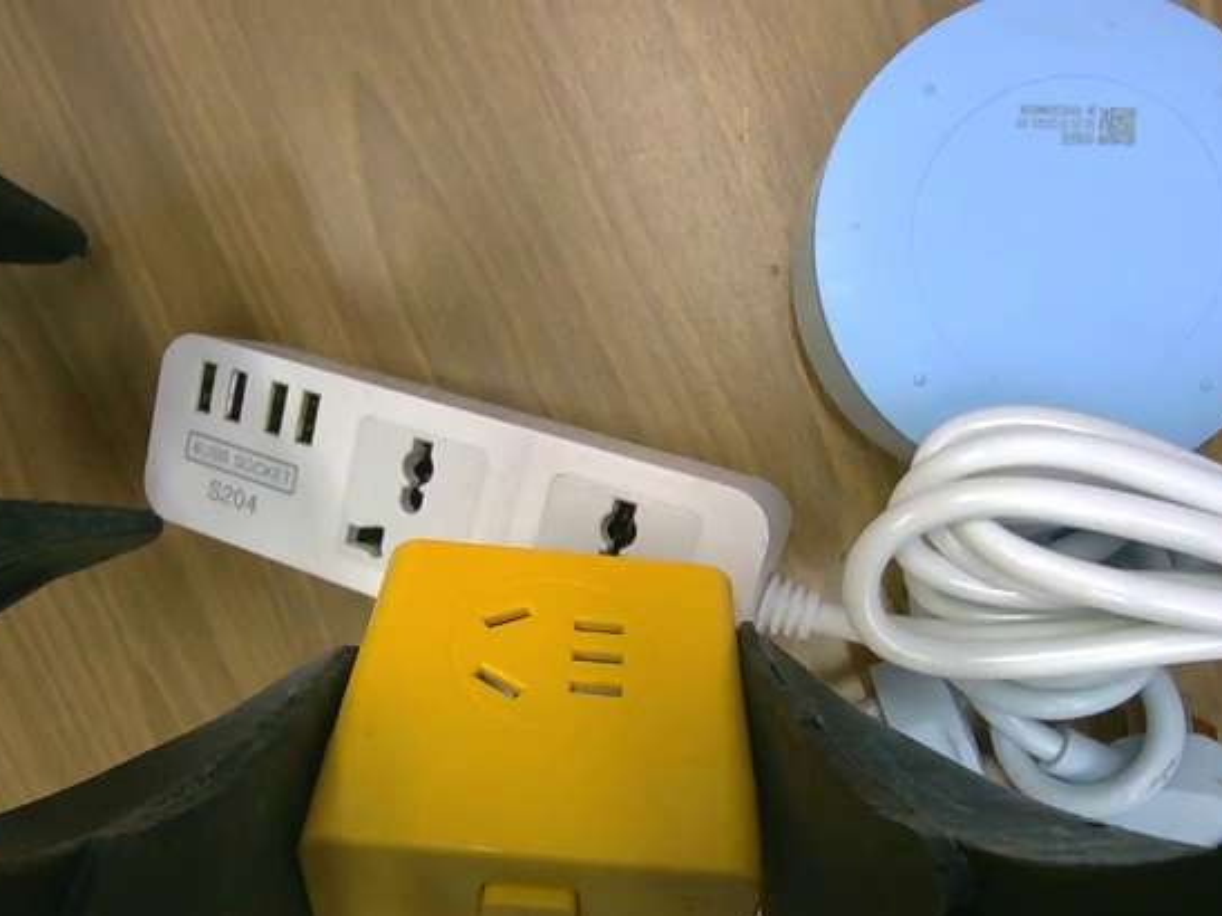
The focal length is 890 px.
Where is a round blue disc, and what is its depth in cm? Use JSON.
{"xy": [1055, 213], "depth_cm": 17.6}
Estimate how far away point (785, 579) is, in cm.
21.5
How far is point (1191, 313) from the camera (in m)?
0.176
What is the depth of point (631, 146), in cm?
22.3
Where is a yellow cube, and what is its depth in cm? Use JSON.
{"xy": [539, 805], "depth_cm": 11.3}
